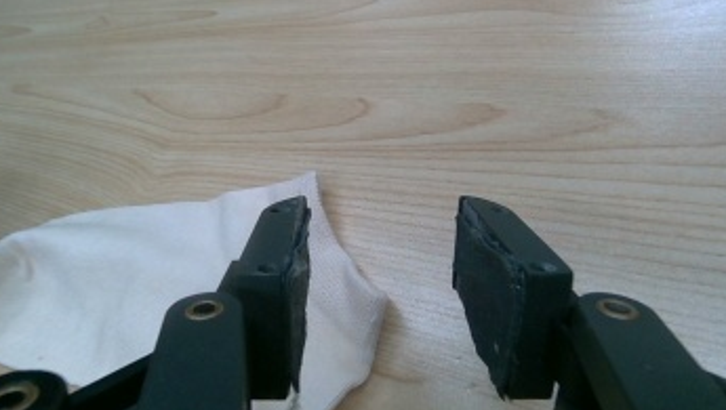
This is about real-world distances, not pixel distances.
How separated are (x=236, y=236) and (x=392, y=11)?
0.396 feet

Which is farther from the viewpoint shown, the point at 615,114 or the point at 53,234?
the point at 53,234

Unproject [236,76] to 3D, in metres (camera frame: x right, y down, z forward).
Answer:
(-0.061, -0.062, 0.218)

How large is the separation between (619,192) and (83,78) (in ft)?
0.927

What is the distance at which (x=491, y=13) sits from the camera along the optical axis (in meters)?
0.185

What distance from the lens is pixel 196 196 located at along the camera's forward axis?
187 millimetres

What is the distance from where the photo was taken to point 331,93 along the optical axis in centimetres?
19.1

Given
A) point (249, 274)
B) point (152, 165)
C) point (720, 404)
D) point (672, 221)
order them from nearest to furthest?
point (720, 404), point (249, 274), point (672, 221), point (152, 165)

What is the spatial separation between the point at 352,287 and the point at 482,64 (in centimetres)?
9.7

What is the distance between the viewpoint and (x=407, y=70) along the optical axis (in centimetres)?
18.4

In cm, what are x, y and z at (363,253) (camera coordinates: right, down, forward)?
(0.0, 1.6, 15.0)

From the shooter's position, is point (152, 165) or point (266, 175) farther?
point (152, 165)

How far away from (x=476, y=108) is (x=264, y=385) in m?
0.123

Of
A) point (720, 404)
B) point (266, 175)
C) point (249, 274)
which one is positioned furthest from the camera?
point (266, 175)

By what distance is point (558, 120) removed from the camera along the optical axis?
5.96 inches

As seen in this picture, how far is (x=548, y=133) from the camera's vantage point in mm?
150

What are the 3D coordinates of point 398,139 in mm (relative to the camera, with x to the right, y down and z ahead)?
(13, -24, 168)

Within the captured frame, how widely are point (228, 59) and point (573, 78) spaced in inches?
6.19

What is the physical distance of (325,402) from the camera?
0.131 meters

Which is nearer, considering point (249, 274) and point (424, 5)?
point (249, 274)

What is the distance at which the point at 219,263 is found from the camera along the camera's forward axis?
0.163 metres

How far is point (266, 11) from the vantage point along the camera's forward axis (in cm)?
23.7

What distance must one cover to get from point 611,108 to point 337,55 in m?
0.111
